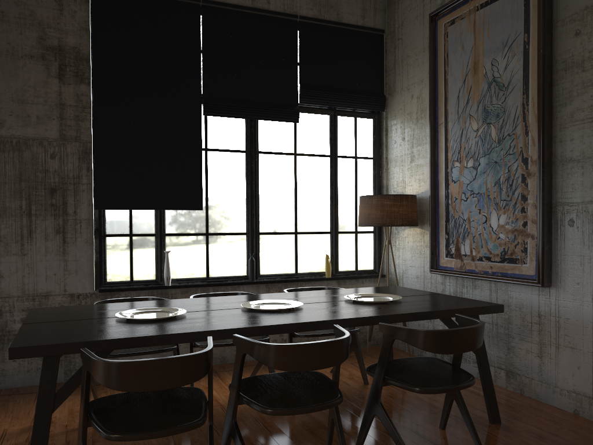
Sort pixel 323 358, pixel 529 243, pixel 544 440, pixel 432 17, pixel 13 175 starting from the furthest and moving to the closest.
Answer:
1. pixel 432 17
2. pixel 13 175
3. pixel 529 243
4. pixel 544 440
5. pixel 323 358

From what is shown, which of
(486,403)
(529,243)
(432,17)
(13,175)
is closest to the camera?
(486,403)

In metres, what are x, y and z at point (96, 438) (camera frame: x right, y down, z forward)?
(-1.60, 1.59, 4.10)

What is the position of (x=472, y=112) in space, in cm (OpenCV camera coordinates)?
(191, -137, 557)

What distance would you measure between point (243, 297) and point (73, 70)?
10.3 feet

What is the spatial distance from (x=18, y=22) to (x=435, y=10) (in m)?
4.60

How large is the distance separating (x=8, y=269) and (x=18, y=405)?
141 cm

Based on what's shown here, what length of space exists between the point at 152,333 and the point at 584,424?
3.61 meters

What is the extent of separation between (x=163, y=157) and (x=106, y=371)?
12.4 feet

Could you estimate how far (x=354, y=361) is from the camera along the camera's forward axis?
6368 mm

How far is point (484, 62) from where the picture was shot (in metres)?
5.39

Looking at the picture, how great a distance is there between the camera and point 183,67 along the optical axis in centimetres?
608

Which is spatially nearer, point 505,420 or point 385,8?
point 505,420

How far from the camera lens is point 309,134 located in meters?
6.83

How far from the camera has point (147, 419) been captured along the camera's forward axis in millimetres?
2936

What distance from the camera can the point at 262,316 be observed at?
12.7ft

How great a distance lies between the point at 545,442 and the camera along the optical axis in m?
3.96

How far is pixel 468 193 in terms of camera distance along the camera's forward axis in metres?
5.65

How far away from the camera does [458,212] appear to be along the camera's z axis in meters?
5.80

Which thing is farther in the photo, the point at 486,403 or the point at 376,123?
the point at 376,123

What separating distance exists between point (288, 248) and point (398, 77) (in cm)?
274

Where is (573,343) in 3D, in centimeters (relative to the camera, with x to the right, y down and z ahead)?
(245, 93, 455)

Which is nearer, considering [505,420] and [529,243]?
[505,420]
